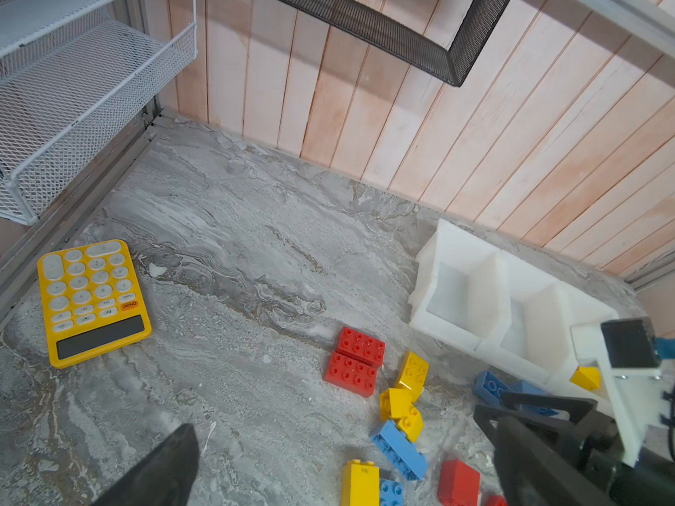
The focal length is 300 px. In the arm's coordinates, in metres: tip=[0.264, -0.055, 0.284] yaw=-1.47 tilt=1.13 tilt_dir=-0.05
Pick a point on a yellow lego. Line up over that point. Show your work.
Yellow lego: at (359, 495)
Going straight down, the gripper lands at: (261, 488)
Offset right in the image: about 0.096 m
Offset up in the image: about -0.007 m
Image right, in the arm's axes = (cos(yaw), sin(yaw)) = (cos(-1.47), sin(-1.47)) = (0.101, -0.995)
Image up, in the arm's axes = (-sin(yaw), cos(yaw)) = (0.995, 0.101)
Move = offset right * image right + offset up * image up = 0.096 * (0.101, -0.995) + (-0.007) * (0.995, 0.101) = (0.003, -0.096) m
New position = tip + move = (0.264, -0.055) + (0.003, -0.096) = (0.267, -0.151) m
Distance to move = sqrt(0.003^2 + (-0.096)^2) = 0.096 m
Lined up already (within 0.02 m)? 0.096 >= 0.02, so no
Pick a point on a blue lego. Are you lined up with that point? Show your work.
Blue lego: at (401, 452)
Going straight down, the gripper lands at: (261, 488)
Offset right in the image: about 0.147 m
Offset up in the image: about 0.030 m
Image right, in the arm's axes = (cos(yaw), sin(yaw)) = (cos(-1.47), sin(-1.47)) = (0.101, -0.995)
Image up, in the arm's axes = (-sin(yaw), cos(yaw)) = (0.995, 0.101)
Move = offset right * image right + offset up * image up = 0.147 * (0.101, -0.995) + 0.030 * (0.995, 0.101) = (0.045, -0.143) m
New position = tip + move = (0.264, -0.055) + (0.045, -0.143) = (0.309, -0.198) m
Distance to move = sqrt(0.045^2 + (-0.143)^2) = 0.150 m
Lined up (within 0.02 m)? 0.150 >= 0.02, so no
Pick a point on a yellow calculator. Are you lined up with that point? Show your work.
Yellow calculator: at (94, 309)
Going straight down, the gripper lands at: (261, 488)
Offset right in the image: about -0.205 m
Offset up in the image: about 0.150 m
Image right, in the arm's axes = (cos(yaw), sin(yaw)) = (cos(-1.47), sin(-1.47)) = (0.101, -0.995)
Image up, in the arm's axes = (-sin(yaw), cos(yaw)) = (0.995, 0.101)
Move = offset right * image right + offset up * image up = -0.205 * (0.101, -0.995) + 0.150 * (0.995, 0.101) = (0.129, 0.219) m
New position = tip + move = (0.264, -0.055) + (0.129, 0.219) = (0.393, 0.164) m
Distance to move = sqrt(0.129^2 + 0.219^2) = 0.254 m
Lined up (within 0.02 m)? 0.254 >= 0.02, so no
